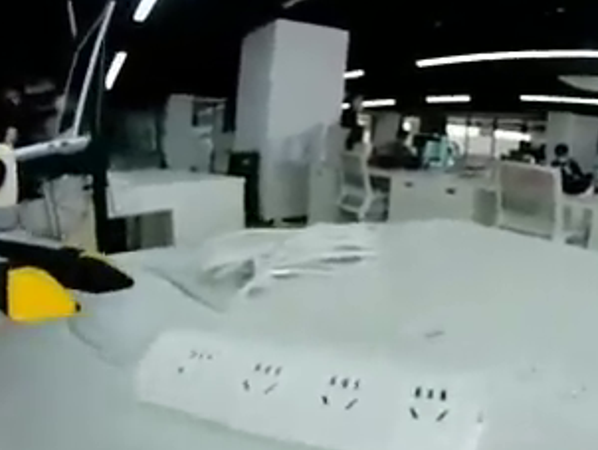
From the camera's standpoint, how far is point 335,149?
12.685 feet

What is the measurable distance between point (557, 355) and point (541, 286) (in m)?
0.201

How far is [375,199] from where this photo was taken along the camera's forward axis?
314.6 cm

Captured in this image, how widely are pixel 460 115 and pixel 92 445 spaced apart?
5.215m

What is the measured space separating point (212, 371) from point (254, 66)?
16.249 ft

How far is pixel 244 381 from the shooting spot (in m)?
0.218

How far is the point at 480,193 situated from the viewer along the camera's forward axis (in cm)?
230.5

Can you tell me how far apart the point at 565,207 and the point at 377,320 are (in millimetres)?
1955

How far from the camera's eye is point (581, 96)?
13.015 feet

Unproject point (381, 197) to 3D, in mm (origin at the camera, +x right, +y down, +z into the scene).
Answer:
(609, -211, 3130)

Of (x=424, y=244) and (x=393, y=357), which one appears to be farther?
(x=424, y=244)

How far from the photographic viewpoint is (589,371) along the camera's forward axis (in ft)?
0.785

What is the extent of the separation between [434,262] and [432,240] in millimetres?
151

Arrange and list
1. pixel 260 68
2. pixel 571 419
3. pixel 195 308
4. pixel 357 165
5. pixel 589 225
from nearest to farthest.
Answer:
pixel 571 419
pixel 195 308
pixel 589 225
pixel 357 165
pixel 260 68

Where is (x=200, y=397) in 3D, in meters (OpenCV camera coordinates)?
(-0.060, 0.093, 0.221)

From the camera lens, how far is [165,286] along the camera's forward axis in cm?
47.9

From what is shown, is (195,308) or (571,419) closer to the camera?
(571,419)

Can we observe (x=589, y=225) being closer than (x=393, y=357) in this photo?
No

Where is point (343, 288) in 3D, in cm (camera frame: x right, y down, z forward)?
(4.8, 6.8, 44.9)

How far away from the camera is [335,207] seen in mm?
3547

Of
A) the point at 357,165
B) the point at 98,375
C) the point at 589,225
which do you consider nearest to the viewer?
the point at 98,375

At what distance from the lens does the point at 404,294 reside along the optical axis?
0.424 metres

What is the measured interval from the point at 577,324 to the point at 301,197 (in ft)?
14.020
